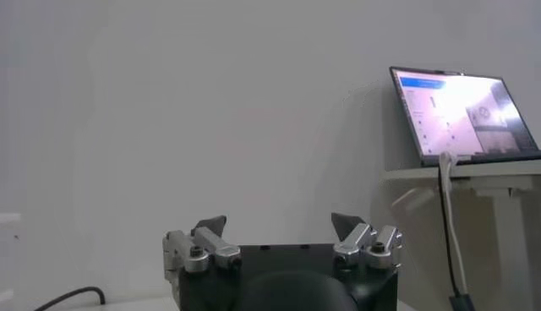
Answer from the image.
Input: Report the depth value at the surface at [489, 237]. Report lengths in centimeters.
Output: Maybe 59.0 cm.
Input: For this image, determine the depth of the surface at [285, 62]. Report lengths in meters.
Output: The surface at [285, 62] sits about 0.651 m away.
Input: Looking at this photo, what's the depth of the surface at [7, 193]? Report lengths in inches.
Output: Depth: 19.0 in.
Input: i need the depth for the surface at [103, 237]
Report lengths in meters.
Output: Roughly 0.521 m.
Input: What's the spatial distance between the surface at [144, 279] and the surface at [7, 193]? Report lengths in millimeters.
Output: 278 mm
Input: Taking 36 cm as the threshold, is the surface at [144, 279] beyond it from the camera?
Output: Yes.
